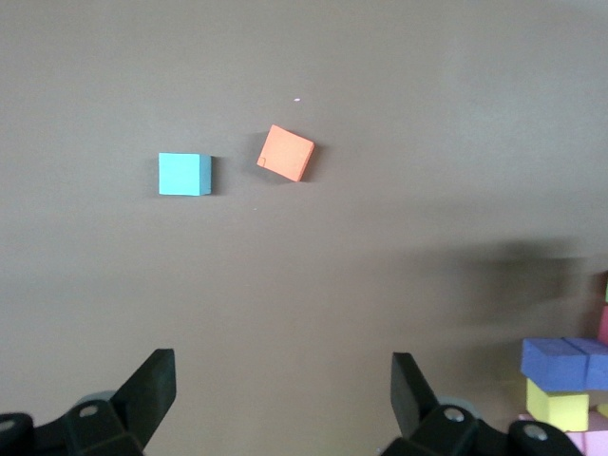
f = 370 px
- To centre the blue block at (184, 173) in a zoomed-in view, which direction should the view window pan, right or left? Return JSON.
- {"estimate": "left"}
- Looking from the camera, on which side of the blue block at (184, 173) would you fail to find the orange block at (286, 151), right or left? Return JSON.
- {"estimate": "left"}
